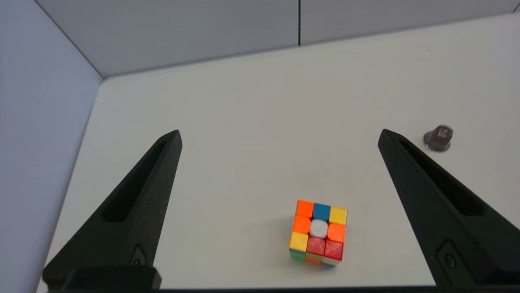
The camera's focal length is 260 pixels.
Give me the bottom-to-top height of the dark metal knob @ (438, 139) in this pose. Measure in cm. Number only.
2.9
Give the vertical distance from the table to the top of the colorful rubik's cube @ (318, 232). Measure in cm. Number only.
5.9
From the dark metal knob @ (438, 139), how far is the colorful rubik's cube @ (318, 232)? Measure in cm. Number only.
22.5
